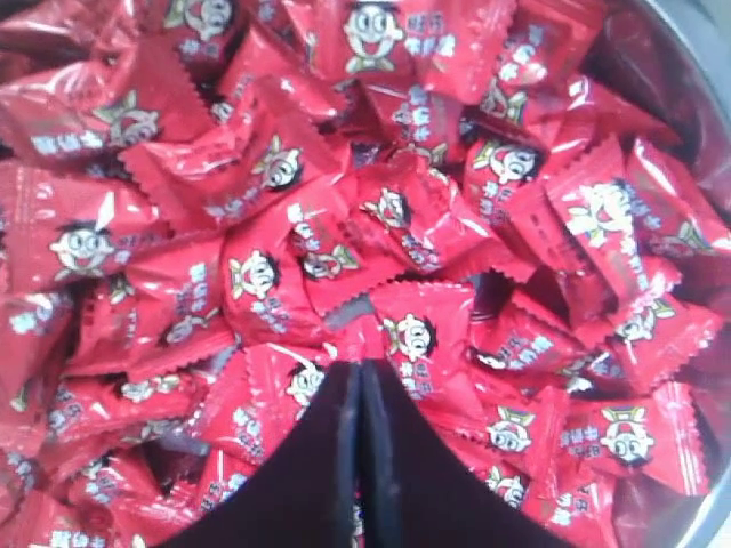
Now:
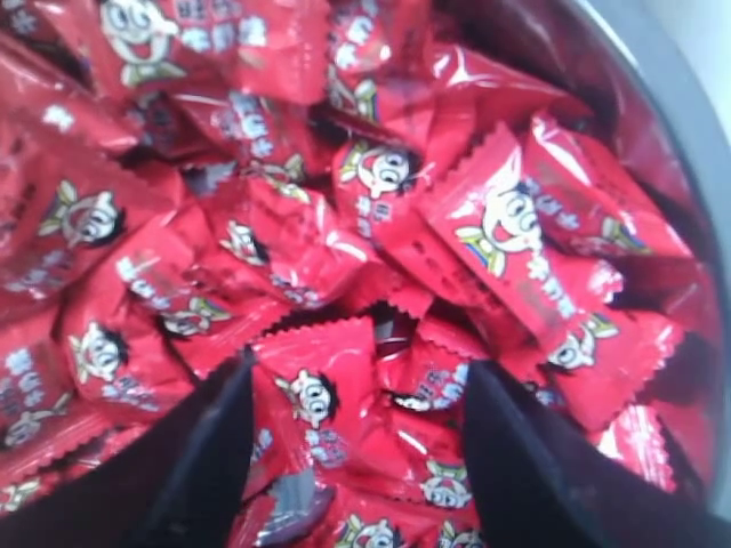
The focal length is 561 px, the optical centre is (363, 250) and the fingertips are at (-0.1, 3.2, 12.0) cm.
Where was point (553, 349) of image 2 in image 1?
[621, 323]
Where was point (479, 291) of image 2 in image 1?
[577, 261]
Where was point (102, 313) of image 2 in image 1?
[266, 244]
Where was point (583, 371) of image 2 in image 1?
[641, 343]
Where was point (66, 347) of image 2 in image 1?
[226, 269]
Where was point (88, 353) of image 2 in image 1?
[248, 274]
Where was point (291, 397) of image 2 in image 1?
[394, 336]
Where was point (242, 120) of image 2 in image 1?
[414, 110]
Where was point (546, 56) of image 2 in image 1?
[651, 94]
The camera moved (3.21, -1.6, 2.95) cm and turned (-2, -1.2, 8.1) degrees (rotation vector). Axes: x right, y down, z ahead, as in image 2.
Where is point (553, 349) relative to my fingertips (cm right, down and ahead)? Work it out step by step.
Match in image 1: (621, 323)
Lens distortion: small
With the camera's turn undone = (621, 323) rotated by (2, 1.2, -8.1) degrees = (641, 266)
Parallax in x = 641 - 553 = 88 px
Pixels from centre = 641 - 363 = 278 px
Depth = (focal length * move right - pixels from centre * move ahead) / parallax = (561 * 3.21 - 278 * 2.95) / 88 = (1800.81 - 820.1) / 88 = 980.71 / 88 = 11.1 cm
Right of the camera = (x - centre x) * depth / focal length = (553 - 363) * 11.1 / 561 = 3.8 cm
Down from the camera = (y - centre y) * depth / focal length = (349 - 250) * 11.1 / 561 = 2.0 cm
Offset = (right, down, depth) - fingertips = (3.8, 2.0, 11.1) - (-0.1, 3.2, 12.0) = (3.9, -1.2, -0.9) cm
Between the fingers? maybe
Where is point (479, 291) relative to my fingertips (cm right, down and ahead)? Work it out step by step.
Match in image 1: (577, 261)
Lens distortion: small
With the camera's turn undone = (577, 261) rotated by (2, 1.2, -8.1) degrees = (589, 210)
Parallax in x = 589 - 479 = 110 px
Pixels from centre = 589 - 363 = 226 px
Depth = (focal length * move right - pixels from centre * move ahead) / parallax = (561 * 3.21 - 226 * 2.95) / 110 = (1800.81 - 666.7) / 110 = 1134.11 / 110 = 10.3 cm
Right of the camera = (x - centre x) * depth / focal length = (479 - 363) * 10.3 / 561 = 2.1 cm
Down from the camera = (y - centre y) * depth / focal length = (291 - 250) * 10.3 / 561 = 0.8 cm
Offset = (right, down, depth) - fingertips = (2.1, 0.8, 10.3) - (-0.1, 3.2, 12.0) = (2.2, -2.4, -1.7) cm
Between the fingers? no
